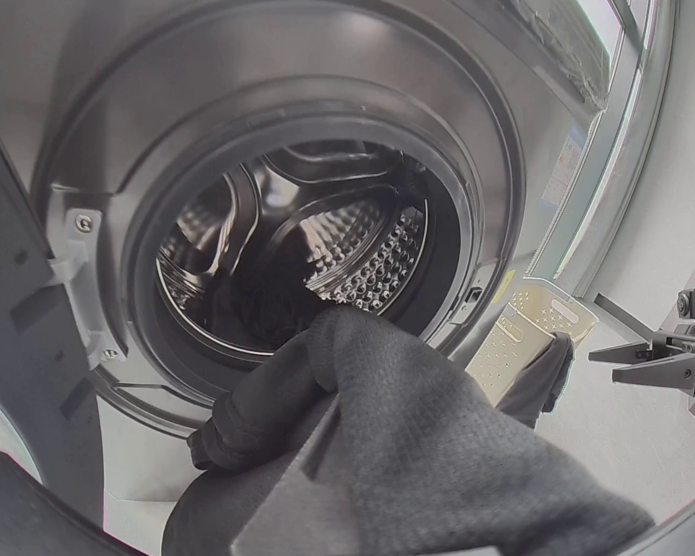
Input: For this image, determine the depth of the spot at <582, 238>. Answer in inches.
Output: I'd estimate 59.7 inches.
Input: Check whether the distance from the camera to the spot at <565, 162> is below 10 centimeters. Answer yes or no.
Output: no
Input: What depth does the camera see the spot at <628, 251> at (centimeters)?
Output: I'd say 139.5 centimeters.
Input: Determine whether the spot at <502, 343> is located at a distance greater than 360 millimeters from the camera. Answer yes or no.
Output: yes
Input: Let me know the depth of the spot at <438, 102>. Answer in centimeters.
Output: Roughly 17.1 centimeters.
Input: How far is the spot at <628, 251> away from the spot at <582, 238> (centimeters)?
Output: Around 39.7 centimeters, point to point.
